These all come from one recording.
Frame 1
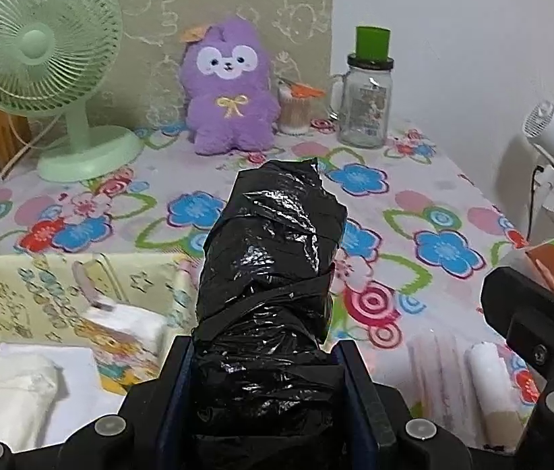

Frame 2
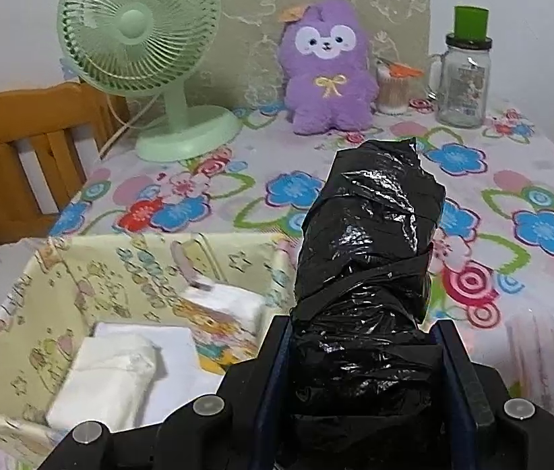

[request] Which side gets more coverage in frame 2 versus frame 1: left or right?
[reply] left
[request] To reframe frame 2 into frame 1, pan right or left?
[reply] right
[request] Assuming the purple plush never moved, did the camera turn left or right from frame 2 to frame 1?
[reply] right
